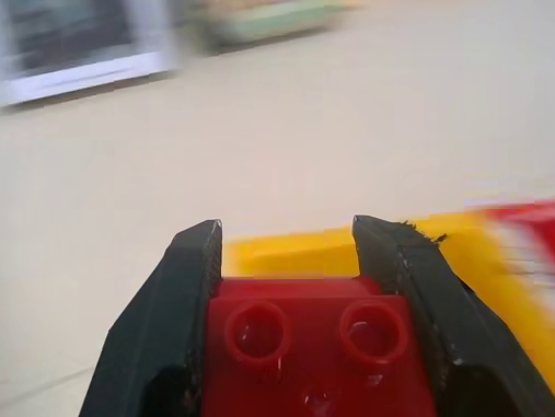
Estimate depth: the block at 311,367. (Unit: centimeters) Reply in plain English.
=> Depth: 6.6 cm.
Depth to the spot at 42,39, please. (Unit: centimeters) Reply in plain English.
=> Maybe 39.4 cm.
From the camera, how far is the spot at 196,247 in centimeters? Reply in plain English.
=> I'd say 8.0 cm.
